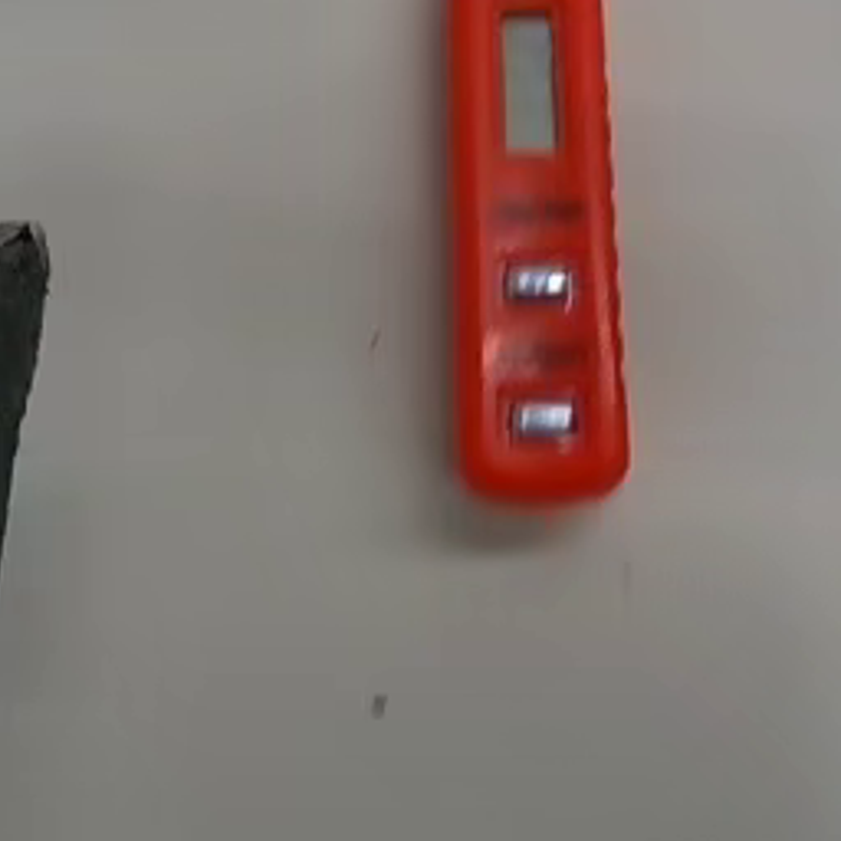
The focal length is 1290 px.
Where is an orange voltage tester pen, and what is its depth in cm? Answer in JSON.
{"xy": [540, 303], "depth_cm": 13.8}
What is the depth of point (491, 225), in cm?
14.0
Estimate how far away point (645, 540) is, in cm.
13.2
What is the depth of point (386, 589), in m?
0.132
